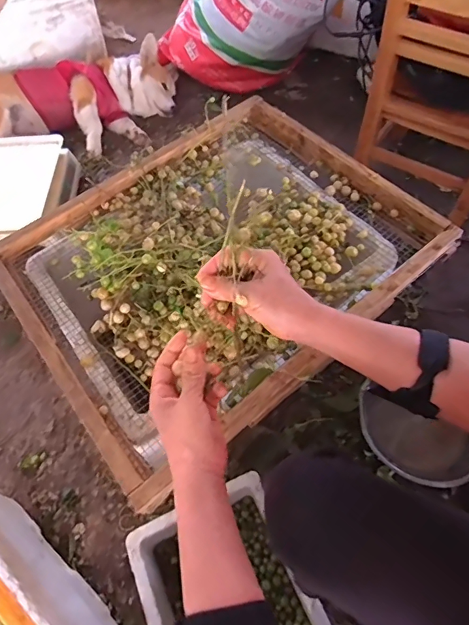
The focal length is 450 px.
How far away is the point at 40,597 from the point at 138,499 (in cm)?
16.8

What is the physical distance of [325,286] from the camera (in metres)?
0.64

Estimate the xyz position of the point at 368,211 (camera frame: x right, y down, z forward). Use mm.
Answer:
(217, -165, 721)

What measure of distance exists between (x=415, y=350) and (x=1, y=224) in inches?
37.85

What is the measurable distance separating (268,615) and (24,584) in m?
0.33

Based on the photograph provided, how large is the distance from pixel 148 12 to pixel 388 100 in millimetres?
1170

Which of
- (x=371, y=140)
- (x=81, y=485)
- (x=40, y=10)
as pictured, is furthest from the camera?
(x=40, y=10)

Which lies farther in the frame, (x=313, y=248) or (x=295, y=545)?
(x=313, y=248)

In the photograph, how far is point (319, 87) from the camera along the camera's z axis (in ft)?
4.29

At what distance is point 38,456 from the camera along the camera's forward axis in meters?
0.85

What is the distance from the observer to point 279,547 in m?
0.44

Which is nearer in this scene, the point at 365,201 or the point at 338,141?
the point at 365,201

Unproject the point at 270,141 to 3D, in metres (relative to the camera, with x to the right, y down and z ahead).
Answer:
(0.069, -0.326, 0.833)

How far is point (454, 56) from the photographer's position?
2.427ft

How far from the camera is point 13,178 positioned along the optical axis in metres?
1.08

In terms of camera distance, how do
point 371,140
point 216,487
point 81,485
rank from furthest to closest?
1. point 371,140
2. point 81,485
3. point 216,487

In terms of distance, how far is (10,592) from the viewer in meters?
0.50

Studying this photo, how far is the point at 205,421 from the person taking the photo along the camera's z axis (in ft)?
1.31

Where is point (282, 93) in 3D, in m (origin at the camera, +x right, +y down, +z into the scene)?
(0.146, -0.665, 1.314)

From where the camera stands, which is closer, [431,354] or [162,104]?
[431,354]

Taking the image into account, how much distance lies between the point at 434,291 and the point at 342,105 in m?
0.64

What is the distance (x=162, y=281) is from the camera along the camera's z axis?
63.6 centimetres

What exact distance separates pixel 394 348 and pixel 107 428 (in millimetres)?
348
